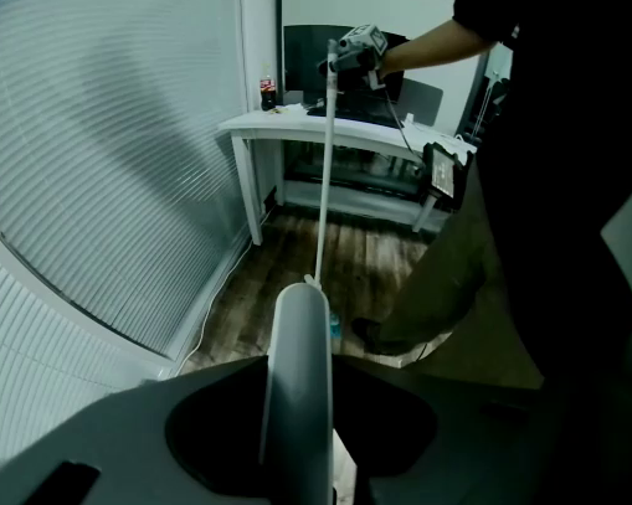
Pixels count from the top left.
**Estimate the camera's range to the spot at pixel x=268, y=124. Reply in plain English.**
Looking through the camera, the spot at pixel x=268, y=124 is about 0.638 metres away.

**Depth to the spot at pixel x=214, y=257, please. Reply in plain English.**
The distance between the camera and the spot at pixel x=214, y=257 comes out to 0.882 metres.

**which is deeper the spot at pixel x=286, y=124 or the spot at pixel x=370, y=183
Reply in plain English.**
Of the pair the spot at pixel x=286, y=124 and the spot at pixel x=370, y=183, the one farther out is the spot at pixel x=370, y=183.

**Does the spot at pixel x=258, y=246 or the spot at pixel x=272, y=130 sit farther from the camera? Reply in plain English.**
Between the spot at pixel x=258, y=246 and the spot at pixel x=272, y=130, the object deeper in the scene is the spot at pixel x=258, y=246.

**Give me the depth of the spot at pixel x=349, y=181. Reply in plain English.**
Along the camera's viewing axis, the spot at pixel x=349, y=181 is 1.633 metres out.

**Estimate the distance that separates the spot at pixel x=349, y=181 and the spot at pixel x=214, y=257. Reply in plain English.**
The vector from the spot at pixel x=349, y=181 to the spot at pixel x=214, y=257 has a length of 1.292 metres.

